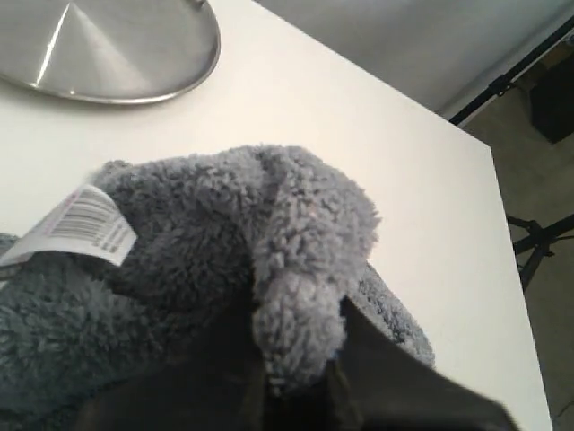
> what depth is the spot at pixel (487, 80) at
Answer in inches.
39.5
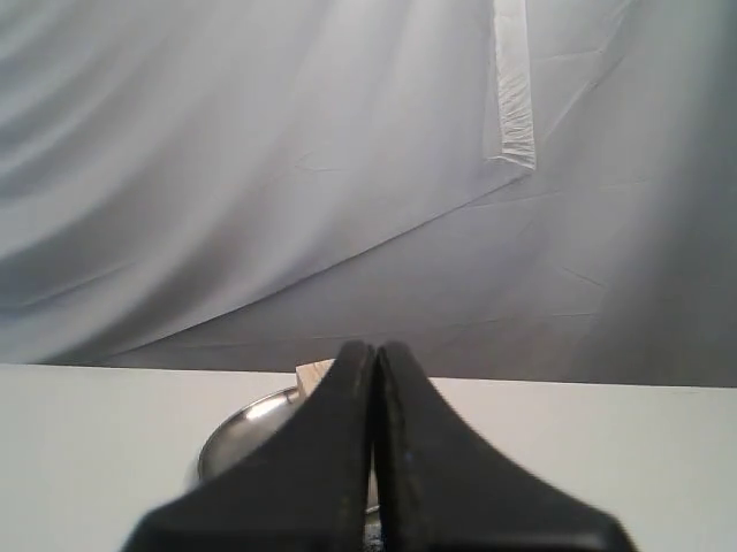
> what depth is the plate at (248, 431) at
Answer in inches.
25.5
